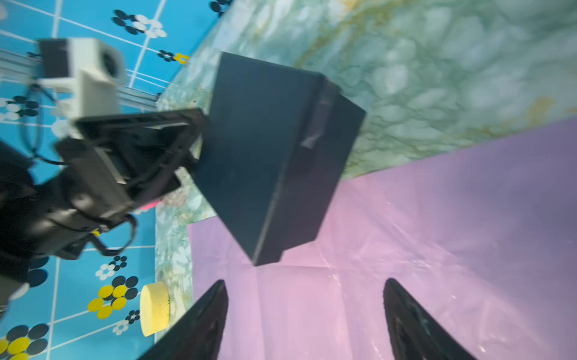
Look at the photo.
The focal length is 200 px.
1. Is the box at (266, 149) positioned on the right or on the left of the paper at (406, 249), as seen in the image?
left
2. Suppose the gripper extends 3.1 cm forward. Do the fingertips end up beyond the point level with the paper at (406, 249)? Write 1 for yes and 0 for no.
0
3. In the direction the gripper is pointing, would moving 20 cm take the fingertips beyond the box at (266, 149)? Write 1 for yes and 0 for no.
1
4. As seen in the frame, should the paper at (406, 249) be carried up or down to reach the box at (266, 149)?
up
